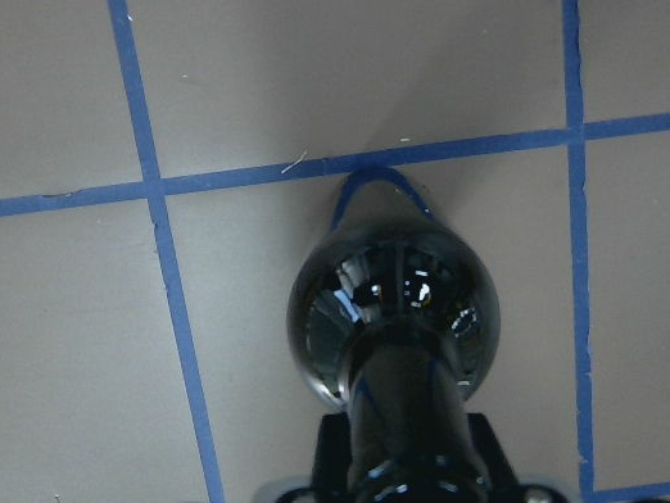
real distance point (x=307, y=162) to point (x=304, y=418) = 0.163 m
depth at point (x=100, y=140) = 0.338 m
point (x=304, y=418) depth from viewpoint = 0.380 m
farther one between point (x=434, y=60) and point (x=234, y=398) = Point (x=234, y=398)
point (x=532, y=182) distance to camera = 0.336 m
point (x=28, y=89) distance to camera = 0.331 m
